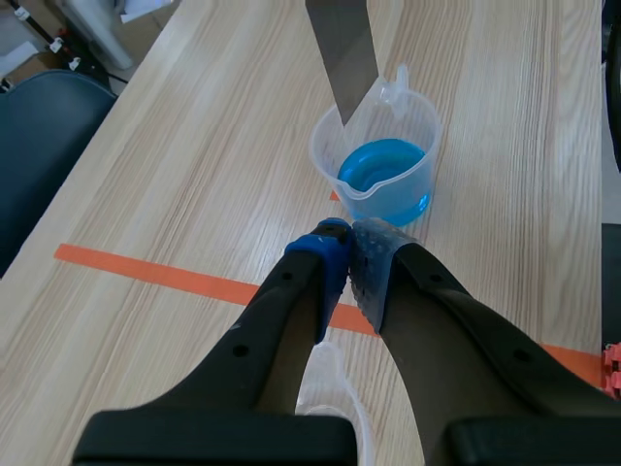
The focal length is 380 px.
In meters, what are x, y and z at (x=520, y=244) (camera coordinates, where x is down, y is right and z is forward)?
(0.003, 0.159, 0.292)

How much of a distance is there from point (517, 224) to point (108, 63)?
243.8 centimetres

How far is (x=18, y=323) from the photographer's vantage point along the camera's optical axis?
0.409 m

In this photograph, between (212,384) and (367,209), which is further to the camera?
(367,209)

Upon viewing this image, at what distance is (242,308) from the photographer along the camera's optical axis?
337mm

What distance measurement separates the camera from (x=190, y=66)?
0.552 metres

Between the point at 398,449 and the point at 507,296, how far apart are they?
13.2cm

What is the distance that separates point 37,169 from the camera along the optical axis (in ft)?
1.702

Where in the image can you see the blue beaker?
(382, 175)

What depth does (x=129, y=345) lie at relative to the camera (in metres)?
0.354

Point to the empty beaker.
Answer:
[336,398]

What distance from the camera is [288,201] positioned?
0.379m

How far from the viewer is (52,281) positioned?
0.425 meters

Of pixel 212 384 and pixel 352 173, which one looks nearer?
pixel 212 384

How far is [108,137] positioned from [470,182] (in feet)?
1.562

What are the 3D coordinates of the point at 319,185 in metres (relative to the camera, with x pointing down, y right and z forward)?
(-0.053, 0.006, 0.376)

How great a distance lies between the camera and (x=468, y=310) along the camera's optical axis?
0.076 meters

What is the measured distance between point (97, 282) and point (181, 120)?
0.746 ft

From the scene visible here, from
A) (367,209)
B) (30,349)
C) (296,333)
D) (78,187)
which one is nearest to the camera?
(296,333)
